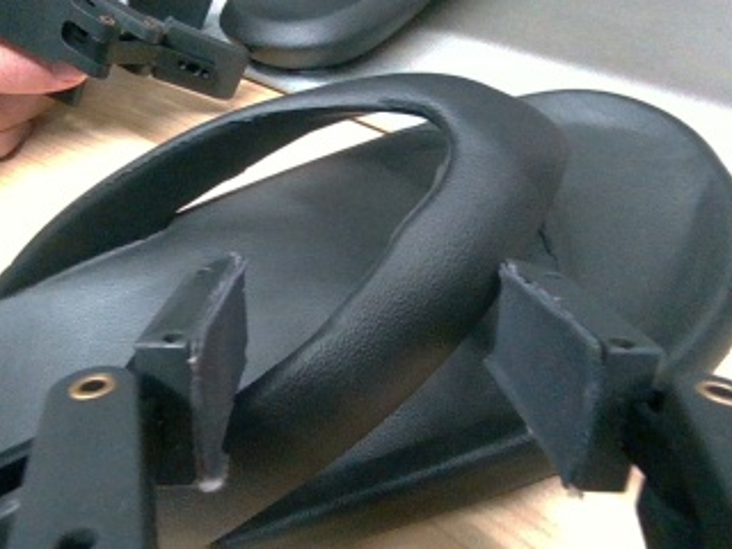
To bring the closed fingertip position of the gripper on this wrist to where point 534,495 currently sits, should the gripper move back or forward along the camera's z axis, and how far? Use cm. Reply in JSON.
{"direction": "forward", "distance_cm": 1.9}

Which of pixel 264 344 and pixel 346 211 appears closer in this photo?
pixel 264 344

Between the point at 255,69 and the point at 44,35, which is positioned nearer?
the point at 44,35

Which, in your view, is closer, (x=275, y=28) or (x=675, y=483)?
(x=675, y=483)

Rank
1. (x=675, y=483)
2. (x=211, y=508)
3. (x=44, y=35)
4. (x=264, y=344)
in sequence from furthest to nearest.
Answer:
(x=44, y=35) > (x=264, y=344) > (x=211, y=508) > (x=675, y=483)

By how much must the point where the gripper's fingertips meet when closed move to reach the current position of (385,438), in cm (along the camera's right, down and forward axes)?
(0.6, 3.6, 1.6)

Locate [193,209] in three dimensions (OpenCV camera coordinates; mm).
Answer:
(-66, -25, 185)

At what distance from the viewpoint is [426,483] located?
0.12 metres

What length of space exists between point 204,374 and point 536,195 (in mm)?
72

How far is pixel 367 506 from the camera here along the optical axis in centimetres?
12.0

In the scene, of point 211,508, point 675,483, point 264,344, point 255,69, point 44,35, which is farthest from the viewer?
point 255,69

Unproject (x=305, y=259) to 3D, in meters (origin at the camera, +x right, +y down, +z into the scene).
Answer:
(-0.021, -0.005, 0.169)

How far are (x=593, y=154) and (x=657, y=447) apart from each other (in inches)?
5.34

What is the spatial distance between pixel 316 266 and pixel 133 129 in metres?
0.13

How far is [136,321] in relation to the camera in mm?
159

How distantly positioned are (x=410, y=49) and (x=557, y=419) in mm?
214

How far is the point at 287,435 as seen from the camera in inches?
3.29

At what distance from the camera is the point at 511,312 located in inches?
3.57

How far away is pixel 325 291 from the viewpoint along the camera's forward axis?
0.16 metres

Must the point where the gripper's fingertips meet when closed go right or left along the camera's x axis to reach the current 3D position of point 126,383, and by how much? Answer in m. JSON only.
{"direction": "left", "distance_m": 0.030}

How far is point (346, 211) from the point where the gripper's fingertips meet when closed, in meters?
0.07

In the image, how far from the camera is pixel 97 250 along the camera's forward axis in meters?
0.17

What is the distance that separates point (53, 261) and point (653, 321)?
191mm

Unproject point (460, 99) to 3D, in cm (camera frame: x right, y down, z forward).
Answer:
(2.1, -3.9, 11.3)

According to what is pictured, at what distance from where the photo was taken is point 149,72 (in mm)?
195

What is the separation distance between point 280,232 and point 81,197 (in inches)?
2.84

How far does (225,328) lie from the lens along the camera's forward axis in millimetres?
79
